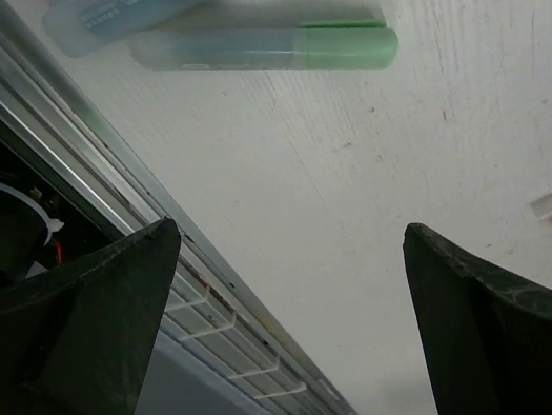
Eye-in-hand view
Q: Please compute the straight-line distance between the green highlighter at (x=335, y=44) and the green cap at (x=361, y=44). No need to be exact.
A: about 1cm
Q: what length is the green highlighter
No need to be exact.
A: about 12cm
